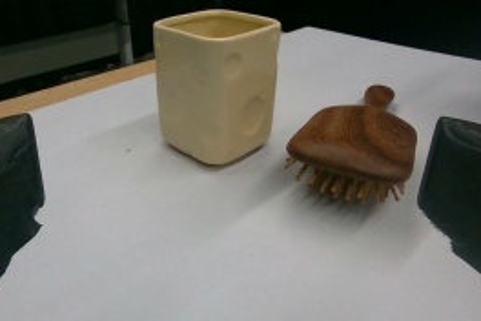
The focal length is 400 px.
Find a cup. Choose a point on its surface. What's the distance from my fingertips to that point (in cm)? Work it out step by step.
Where the fingertips would meet: at (237, 153), depth: about 11.2 cm
Cup: at (217, 44), depth: about 27.4 cm
Ahead = object depth - fingertip depth = 27.4 - 11.2 = 16.2 cm
Right of the fingertips: about 0.1 cm
Down from the fingertips: about -7.2 cm
Straight-line distance = sqrt(ahead^2 + right^2 + down^2) = sqrt(16.2^2 + 0.1^2 + (-7.2)^2) = 17.7 cm
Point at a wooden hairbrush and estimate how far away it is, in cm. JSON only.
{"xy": [354, 141], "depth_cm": 26.7}
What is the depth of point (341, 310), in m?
0.214
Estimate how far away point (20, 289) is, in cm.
22.7
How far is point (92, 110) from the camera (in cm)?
43.7
